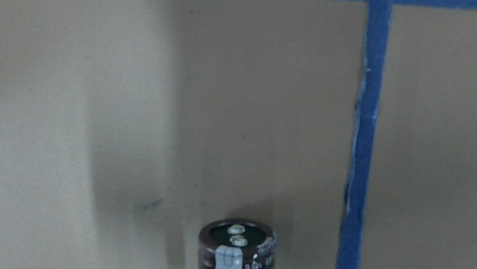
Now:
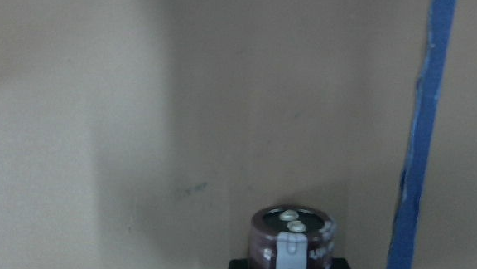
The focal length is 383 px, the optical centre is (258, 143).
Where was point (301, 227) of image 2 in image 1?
[243, 242]
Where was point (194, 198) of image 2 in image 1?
[151, 212]
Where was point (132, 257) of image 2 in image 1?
[96, 268]
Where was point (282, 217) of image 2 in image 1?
[230, 230]
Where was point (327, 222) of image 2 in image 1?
[268, 238]
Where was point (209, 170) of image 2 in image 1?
[164, 187]
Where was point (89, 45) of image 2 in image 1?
[49, 74]
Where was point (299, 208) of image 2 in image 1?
[248, 222]
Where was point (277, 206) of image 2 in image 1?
[229, 219]
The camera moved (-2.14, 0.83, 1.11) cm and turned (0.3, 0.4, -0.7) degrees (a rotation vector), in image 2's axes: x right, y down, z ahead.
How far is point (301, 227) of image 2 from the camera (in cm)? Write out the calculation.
In image 1: (243, 242)
Lens distortion: small
Without the rotation = (243, 242) rotated by (-0.3, -0.4, 0.7) degrees = (239, 244)
Shift in x = 239 - 301 = -62 px
Pixels from centre = 239 - 258 = -19 px
Depth = (focal length · move right - pixels from centre · move ahead) / shift = (383 · (-2.14) - (-19) · 1.11) / (-62) = (-819.62 - (-21.09)) / (-62) = -798.53 / (-62) = 12.9 cm
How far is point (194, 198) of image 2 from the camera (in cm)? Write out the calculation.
In image 1: (151, 212)
Lens distortion: small
Without the rotation = (151, 212) rotated by (-0.3, -0.4, 0.7) degrees = (147, 213)
Shift in x = 147 - 194 = -47 px
Pixels from centre = 147 - 258 = -111 px
Depth = (focal length · move right - pixels from centre · move ahead) / shift = (383 · (-2.14) - (-111) · 1.11) / (-47) = (-819.62 - (-123.21)) / (-47) = -696.41 / (-47) = 14.8 cm
